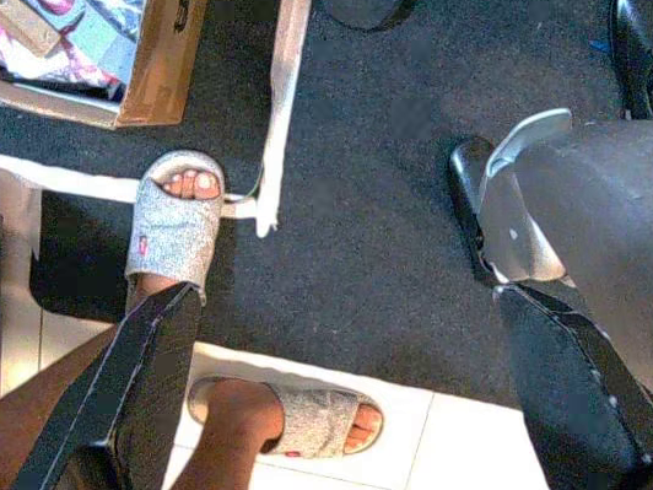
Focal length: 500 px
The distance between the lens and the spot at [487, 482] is 765 mm.
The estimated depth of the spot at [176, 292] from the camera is 100 mm.
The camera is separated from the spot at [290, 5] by 579 mm.
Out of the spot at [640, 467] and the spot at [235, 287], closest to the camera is the spot at [640, 467].
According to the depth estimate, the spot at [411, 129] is 618 mm from the camera.
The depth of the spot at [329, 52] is 593 mm.
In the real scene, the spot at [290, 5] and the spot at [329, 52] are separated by 70 mm, point to point.
